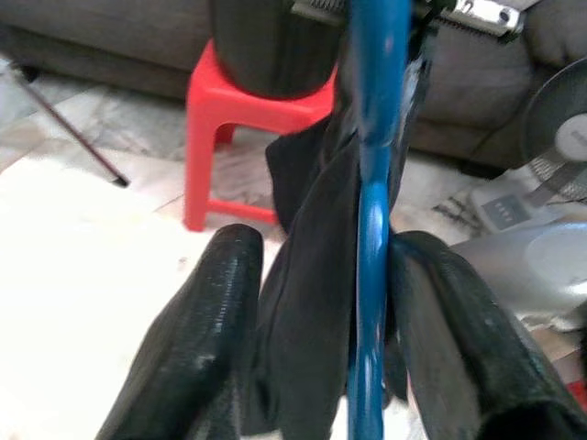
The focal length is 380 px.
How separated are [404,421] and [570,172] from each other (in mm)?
708

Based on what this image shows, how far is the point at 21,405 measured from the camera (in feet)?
2.309

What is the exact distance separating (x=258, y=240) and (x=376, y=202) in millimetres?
32

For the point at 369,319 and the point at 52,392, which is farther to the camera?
the point at 52,392

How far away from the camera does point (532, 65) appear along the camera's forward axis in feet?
2.973

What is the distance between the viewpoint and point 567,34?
836mm

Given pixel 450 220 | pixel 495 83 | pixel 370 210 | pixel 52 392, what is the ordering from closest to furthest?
pixel 370 210
pixel 52 392
pixel 495 83
pixel 450 220

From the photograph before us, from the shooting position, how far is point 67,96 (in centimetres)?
113.7

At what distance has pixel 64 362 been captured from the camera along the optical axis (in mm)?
752

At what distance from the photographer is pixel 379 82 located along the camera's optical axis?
0.256 ft

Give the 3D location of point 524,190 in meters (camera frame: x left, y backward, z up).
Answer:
(-0.720, -1.179, 0.091)

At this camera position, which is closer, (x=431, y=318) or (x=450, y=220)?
(x=431, y=318)

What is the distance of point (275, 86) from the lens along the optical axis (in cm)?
65.0

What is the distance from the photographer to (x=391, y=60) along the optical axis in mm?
75

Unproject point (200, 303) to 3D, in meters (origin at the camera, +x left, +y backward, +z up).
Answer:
(0.016, -0.062, -0.014)

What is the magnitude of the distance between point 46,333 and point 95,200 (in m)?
0.341

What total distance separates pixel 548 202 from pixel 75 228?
52.54 inches

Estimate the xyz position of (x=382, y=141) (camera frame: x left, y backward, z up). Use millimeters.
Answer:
(-20, -89, 18)

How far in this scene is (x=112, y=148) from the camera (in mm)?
1054

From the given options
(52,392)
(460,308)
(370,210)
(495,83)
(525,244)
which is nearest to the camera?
(460,308)

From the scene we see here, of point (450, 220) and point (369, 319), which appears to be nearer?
point (369, 319)

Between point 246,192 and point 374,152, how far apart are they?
99.2cm

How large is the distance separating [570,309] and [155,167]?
0.992 metres
